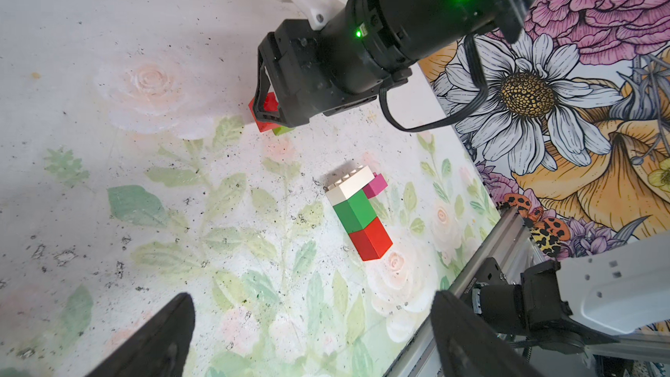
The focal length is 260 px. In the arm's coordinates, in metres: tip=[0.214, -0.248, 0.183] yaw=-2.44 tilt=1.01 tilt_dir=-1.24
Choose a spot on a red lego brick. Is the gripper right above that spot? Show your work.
Red lego brick: pixel (372, 241)
Spot straight below the gripper: (216, 299)
Gap right in the image ≈ 0.168 m
Gap up in the image ≈ 0.057 m
Image right, in the arm's axes = (cos(yaw), sin(yaw)) = (cos(-2.44), sin(-2.44)) = (-0.764, -0.645)
Image up, in the arm's axes = (-sin(yaw), cos(yaw)) = (0.645, -0.764)
Move = gap right * image right + gap up * image up = 0.168 * (-0.764, -0.645) + 0.057 * (0.645, -0.764) = (-0.092, -0.152) m
New position = tip + move = (0.214, -0.248) + (-0.092, -0.152) = (0.122, -0.400) m
Distance to move = sqrt((-0.092)^2 + (-0.152)^2) = 0.178 m
Lined up (within 0.02 m)? 0.178 >= 0.02, so no
